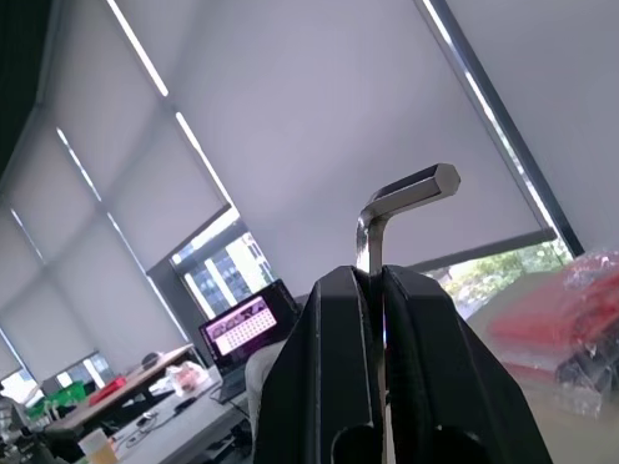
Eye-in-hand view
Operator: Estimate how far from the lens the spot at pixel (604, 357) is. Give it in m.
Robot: About 0.449 metres.
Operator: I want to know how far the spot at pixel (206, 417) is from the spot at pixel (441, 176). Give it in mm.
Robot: About 1229 millimetres.
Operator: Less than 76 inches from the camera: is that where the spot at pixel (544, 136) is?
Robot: Yes.
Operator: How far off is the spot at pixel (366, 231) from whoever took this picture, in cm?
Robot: About 10.5 centimetres.
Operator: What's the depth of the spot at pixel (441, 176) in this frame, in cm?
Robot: About 9.4 centimetres.
